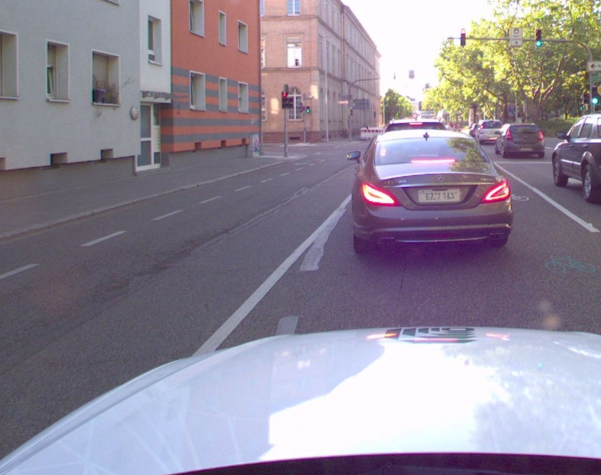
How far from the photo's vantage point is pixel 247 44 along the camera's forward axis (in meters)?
25.8

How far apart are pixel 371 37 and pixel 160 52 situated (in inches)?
2407

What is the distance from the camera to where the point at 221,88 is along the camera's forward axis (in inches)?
931

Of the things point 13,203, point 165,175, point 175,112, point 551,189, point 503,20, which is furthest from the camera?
point 503,20

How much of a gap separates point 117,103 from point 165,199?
14.5 ft

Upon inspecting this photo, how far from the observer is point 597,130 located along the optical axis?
9125 mm

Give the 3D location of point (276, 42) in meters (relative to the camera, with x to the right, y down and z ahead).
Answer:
(-1.94, -15.43, 44.02)

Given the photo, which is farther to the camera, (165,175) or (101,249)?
(165,175)

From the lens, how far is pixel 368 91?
73784 millimetres

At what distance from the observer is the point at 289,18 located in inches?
1703

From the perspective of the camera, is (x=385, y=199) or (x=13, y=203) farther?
(x=13, y=203)

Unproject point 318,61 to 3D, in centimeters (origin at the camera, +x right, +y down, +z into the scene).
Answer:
(140, -1395, 4362)

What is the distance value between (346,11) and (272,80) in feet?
52.9

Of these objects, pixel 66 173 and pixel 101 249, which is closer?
pixel 101 249

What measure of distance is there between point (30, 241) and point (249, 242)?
338 centimetres

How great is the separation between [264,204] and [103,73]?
24.2 ft

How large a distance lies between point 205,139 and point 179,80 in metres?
2.95

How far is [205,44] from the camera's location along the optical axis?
840 inches

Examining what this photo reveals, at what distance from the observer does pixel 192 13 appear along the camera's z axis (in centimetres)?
2100

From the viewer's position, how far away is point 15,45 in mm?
12421

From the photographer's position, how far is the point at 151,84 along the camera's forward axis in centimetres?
1784

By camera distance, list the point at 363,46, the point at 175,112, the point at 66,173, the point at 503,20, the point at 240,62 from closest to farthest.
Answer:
1. the point at 66,173
2. the point at 175,112
3. the point at 240,62
4. the point at 503,20
5. the point at 363,46

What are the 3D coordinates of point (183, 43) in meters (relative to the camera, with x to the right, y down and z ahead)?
(-4.00, -6.69, 19.59)
